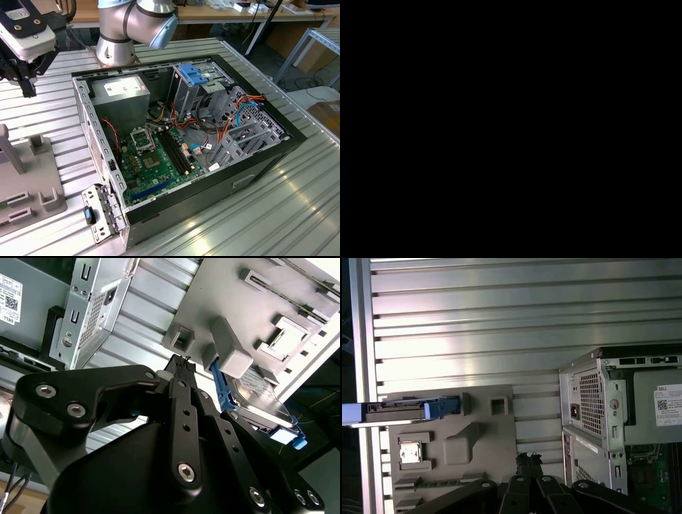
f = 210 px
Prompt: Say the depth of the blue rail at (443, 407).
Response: I'd estimate 246 millimeters.

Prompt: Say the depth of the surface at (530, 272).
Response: I'd estimate 377 millimeters.

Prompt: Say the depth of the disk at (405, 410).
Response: I'd estimate 216 millimeters.

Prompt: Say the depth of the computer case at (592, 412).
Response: I'd estimate 268 millimeters.

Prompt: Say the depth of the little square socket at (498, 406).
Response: I'd estimate 355 millimeters.

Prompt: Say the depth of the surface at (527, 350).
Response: I'd estimate 374 millimeters.

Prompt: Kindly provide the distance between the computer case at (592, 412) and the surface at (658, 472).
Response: I get 208 millimeters.

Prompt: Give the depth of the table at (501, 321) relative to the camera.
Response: The depth is 374 millimeters.

